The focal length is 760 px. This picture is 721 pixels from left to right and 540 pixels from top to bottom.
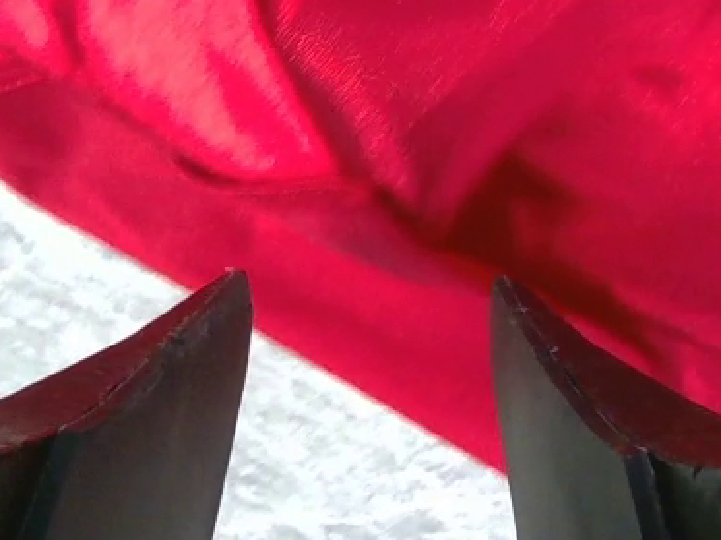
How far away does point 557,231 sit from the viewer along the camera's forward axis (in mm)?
200

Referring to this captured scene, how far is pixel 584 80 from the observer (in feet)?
0.564

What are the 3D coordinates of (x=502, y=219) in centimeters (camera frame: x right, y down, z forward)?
(3.8, -1.4, 20.1)

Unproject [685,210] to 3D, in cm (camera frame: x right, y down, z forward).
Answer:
(8.2, -1.5, 18.8)

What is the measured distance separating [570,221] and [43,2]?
0.144 metres

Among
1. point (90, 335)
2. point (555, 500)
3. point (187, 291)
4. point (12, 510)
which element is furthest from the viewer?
point (90, 335)

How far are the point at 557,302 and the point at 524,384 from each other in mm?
104

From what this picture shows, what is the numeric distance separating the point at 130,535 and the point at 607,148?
0.461 ft

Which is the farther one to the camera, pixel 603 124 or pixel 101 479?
pixel 603 124

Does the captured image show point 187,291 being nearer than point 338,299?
No

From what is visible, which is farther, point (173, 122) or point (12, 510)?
point (173, 122)

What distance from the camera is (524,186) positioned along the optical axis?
19.4 cm

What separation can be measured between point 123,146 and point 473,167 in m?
0.109

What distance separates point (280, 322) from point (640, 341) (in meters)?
0.112

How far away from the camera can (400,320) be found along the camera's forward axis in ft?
0.765

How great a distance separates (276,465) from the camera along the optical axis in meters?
0.302

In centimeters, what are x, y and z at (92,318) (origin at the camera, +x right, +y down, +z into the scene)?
(-9.8, 1.7, 28.4)

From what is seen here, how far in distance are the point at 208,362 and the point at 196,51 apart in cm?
8.3

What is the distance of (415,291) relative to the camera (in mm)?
221

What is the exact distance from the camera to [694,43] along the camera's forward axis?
0.165 metres

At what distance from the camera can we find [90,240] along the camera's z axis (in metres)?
0.262

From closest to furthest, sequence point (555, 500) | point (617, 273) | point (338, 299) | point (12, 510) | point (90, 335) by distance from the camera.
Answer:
1. point (12, 510)
2. point (555, 500)
3. point (617, 273)
4. point (338, 299)
5. point (90, 335)

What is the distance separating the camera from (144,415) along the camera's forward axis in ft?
0.304
